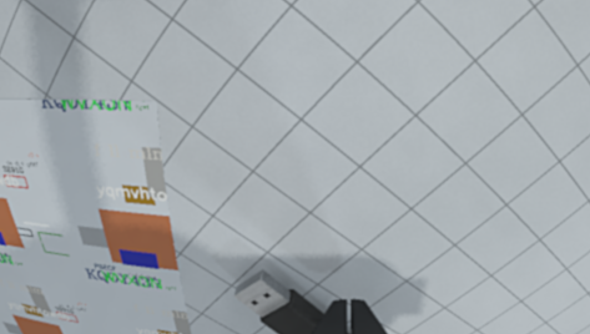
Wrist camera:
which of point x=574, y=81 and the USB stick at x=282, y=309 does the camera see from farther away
the USB stick at x=282, y=309

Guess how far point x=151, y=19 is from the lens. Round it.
0.09 m

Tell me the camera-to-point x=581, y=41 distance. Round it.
0.09 m

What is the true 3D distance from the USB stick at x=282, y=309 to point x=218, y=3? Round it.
0.09 m

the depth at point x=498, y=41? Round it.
0.09 m

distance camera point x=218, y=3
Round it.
0.09 m

